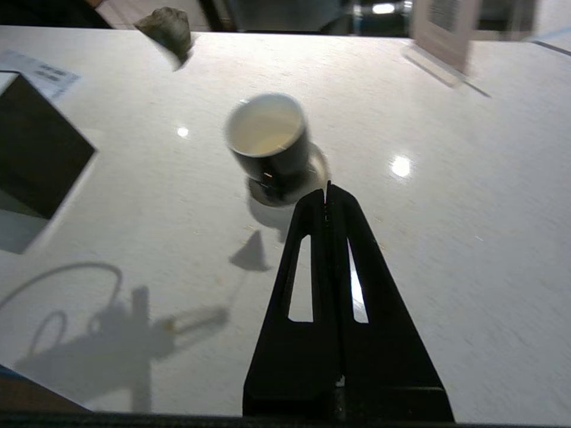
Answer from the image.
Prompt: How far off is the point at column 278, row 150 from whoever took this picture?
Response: 38.7 cm.

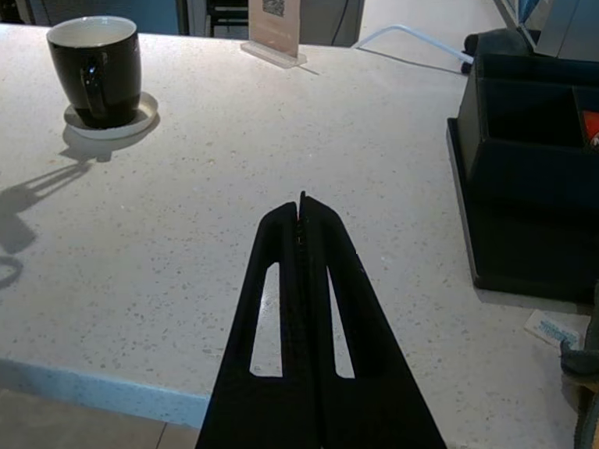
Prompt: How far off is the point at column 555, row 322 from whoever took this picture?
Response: 36.1 cm.

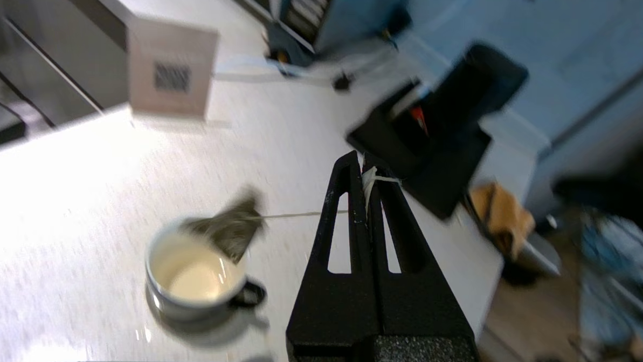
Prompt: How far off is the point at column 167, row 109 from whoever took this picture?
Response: 49.6 cm.

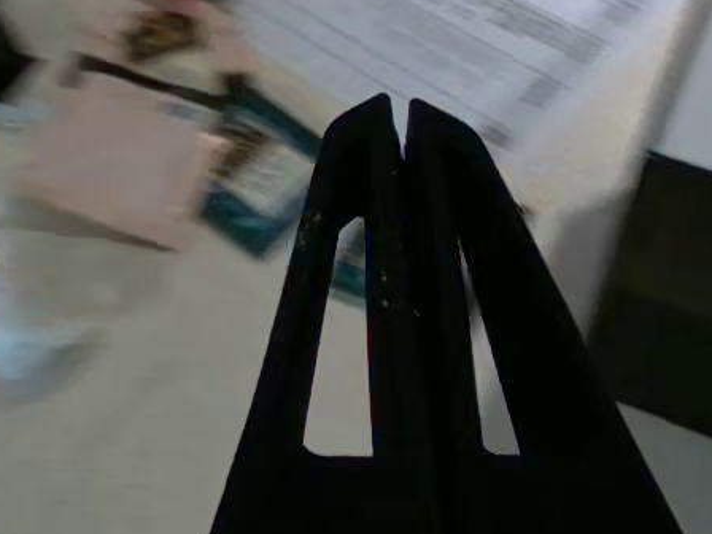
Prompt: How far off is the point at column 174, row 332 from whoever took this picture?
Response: 44.9 cm.

